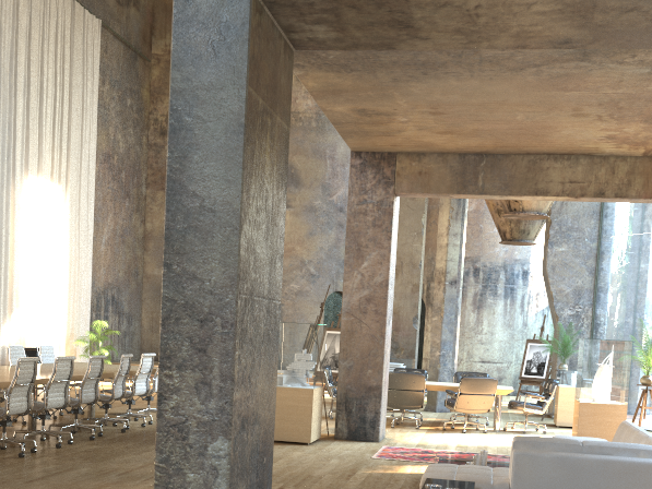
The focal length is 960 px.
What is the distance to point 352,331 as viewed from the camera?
1294 cm

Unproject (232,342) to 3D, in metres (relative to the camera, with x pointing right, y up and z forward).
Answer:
(-0.52, -0.54, 5.30)

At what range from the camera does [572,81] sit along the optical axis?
9.25 m

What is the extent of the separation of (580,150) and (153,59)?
1842 cm

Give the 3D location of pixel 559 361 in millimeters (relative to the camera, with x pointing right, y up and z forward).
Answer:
(4542, -2270, 18681)

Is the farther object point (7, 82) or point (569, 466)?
point (7, 82)

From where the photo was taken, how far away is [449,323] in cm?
1883

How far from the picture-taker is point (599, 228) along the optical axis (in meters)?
18.8

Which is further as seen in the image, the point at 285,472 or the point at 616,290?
the point at 616,290

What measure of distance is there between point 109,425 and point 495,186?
6101mm

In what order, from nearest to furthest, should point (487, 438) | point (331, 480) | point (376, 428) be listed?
point (331, 480), point (376, 428), point (487, 438)

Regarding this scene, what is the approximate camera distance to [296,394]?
12043mm

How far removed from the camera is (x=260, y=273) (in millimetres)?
5824

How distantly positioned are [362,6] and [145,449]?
6.62 metres

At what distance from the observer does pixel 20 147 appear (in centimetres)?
2035

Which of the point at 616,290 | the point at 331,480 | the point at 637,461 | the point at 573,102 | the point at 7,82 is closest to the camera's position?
the point at 637,461

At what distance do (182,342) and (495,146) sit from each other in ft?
25.6

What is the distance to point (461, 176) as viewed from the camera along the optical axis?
12.9 meters

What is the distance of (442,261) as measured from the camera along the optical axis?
745 inches

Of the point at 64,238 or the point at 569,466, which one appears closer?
the point at 569,466

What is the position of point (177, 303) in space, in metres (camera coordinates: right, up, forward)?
(-0.83, -0.33, 5.38)

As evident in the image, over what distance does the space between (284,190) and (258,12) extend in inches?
48.0

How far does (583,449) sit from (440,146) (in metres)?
5.99
